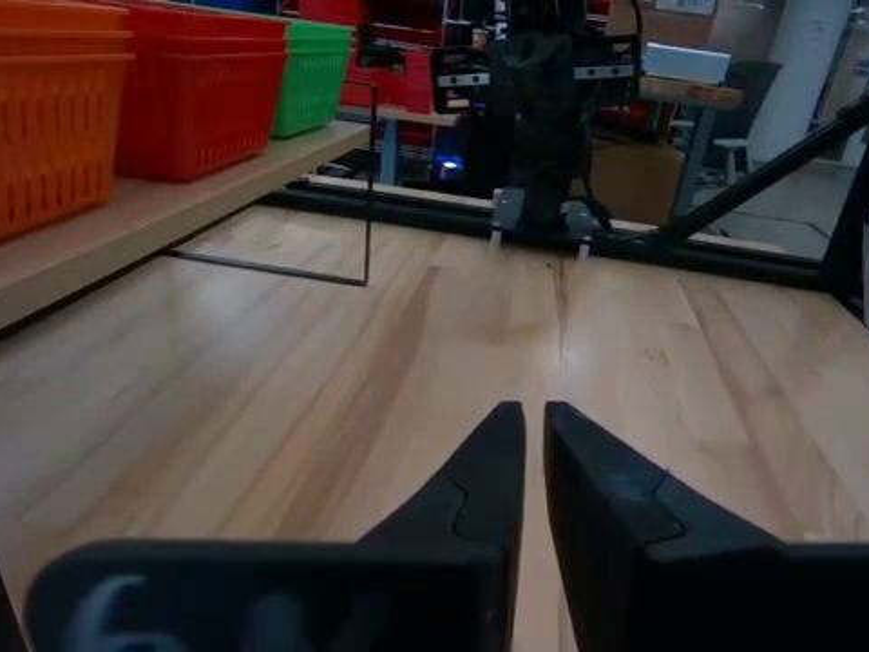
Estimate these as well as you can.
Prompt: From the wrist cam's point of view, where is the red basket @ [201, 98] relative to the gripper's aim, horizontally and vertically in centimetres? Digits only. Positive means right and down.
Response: -14.2, -6.5

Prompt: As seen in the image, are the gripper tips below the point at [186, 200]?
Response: yes

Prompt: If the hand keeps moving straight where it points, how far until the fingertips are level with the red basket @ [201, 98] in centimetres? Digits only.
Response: 19.0

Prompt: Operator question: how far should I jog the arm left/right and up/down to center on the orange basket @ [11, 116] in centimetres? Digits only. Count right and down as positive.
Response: -15.6, -5.6

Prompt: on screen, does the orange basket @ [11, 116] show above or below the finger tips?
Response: above

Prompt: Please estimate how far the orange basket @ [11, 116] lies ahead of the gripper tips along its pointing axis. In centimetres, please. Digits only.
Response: 9.2

